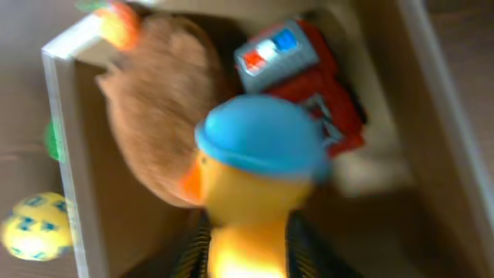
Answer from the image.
What lateral and vertical jog brings the TCP onto the line toward the red toy car seen at <313, 85>? Answer: The sideways and vertical offset from the gripper's axis to the red toy car seen at <313, 85> is 34 millimeters to the right and 44 millimeters up.
How much higher or lower than the tool line is the blue cap seen at <258, 167>, as seen by the wrist camera? Answer: According to the wrist camera, the blue cap seen at <258, 167> sits relative to the claw's center line at 24 millimeters up.
In this camera frame, is the brown furry toy seen at <151, 124> above or below where the gripper is pointing, i.e. should it move up or down? Answer: Seen from the hand camera, aiming at the brown furry toy seen at <151, 124> calls for a shift up.
From this vantage point, how far off is the red toy car seen at <313, 85>? Answer: The red toy car seen at <313, 85> has a depth from the camera of 123 millimeters.
What side-to-side motion aligns the claw with the blue cap seen at <258, 167>? Answer: The left-right offset of the blue cap seen at <258, 167> with respect to the end effector is 5 millimeters to the right.
How far must the jaws travel forward to reach the level of the blue cap seen at <258, 167>? Answer: The axial distance from the jaws to the blue cap seen at <258, 167> is 7 millimeters.
Along the approach axis only, how far from the fingertips to the brown furry toy seen at <151, 124>? Answer: The along-axis distance from the fingertips to the brown furry toy seen at <151, 124> works out to 43 millimeters.
